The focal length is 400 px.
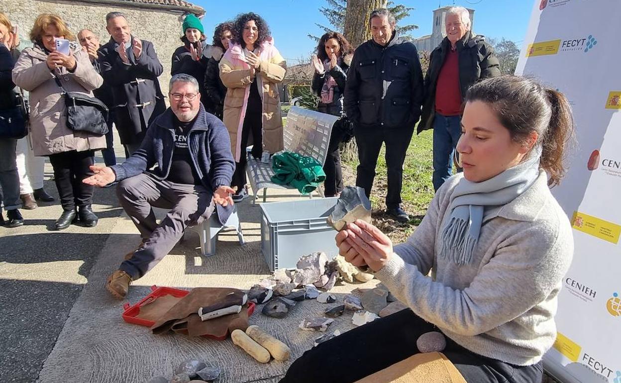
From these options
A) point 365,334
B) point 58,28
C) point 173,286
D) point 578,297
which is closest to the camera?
point 365,334

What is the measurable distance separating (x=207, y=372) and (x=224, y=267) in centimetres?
139

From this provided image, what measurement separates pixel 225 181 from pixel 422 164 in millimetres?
4598

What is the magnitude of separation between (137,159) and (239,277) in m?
1.44

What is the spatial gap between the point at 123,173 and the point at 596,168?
134 inches

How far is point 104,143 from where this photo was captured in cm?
426

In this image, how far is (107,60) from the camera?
182 inches

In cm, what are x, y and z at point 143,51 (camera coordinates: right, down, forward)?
(-189, -158, 453)

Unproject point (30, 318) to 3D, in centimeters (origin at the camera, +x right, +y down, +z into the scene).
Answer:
(-195, 88, 279)

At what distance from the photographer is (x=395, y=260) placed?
1481 mm

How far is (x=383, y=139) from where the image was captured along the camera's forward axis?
4.42 metres

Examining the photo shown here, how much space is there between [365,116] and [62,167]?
3.24 metres

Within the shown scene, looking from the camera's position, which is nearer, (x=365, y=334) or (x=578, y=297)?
(x=365, y=334)

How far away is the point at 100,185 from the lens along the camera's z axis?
334cm

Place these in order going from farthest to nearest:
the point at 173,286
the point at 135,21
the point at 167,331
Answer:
the point at 135,21 → the point at 173,286 → the point at 167,331

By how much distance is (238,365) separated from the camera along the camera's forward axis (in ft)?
7.55

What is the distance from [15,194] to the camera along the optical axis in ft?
14.4

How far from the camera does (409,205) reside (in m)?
5.02

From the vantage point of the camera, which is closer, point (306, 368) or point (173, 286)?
point (306, 368)

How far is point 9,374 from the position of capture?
2260mm

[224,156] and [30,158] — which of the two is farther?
[30,158]

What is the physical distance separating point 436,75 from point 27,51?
402 centimetres

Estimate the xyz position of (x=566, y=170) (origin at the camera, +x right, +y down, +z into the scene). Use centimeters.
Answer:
(108, -9, 169)
